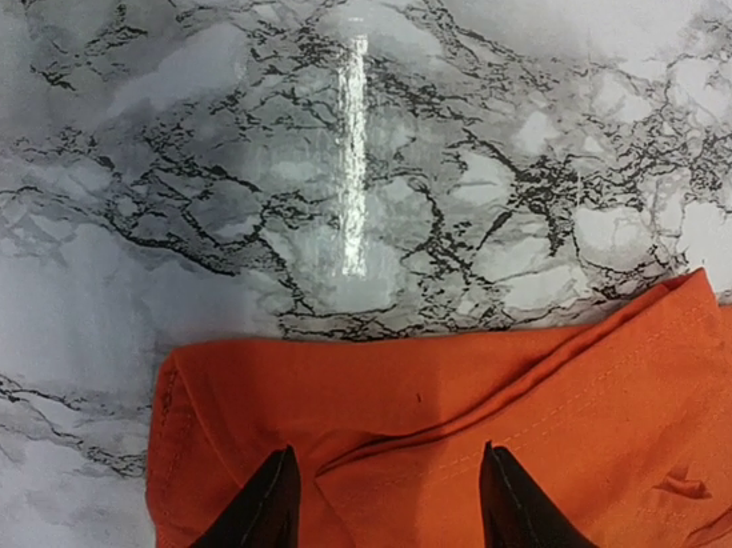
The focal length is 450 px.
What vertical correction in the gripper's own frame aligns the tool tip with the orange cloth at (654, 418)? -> Down 1.6 in.
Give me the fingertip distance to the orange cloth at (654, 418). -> About 4.8 in.
